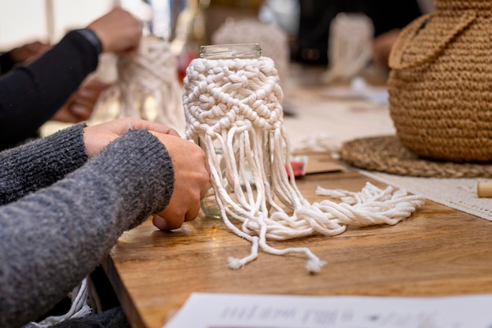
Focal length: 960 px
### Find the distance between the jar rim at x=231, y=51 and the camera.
About 96.8 centimeters

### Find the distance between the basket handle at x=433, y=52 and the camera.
About 117.3 centimeters

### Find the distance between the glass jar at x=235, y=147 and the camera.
About 97.1 centimeters

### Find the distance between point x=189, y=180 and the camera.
About 94.2 centimeters

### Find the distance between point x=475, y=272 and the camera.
About 83.6 centimeters

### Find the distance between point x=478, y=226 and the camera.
About 96.5 centimeters

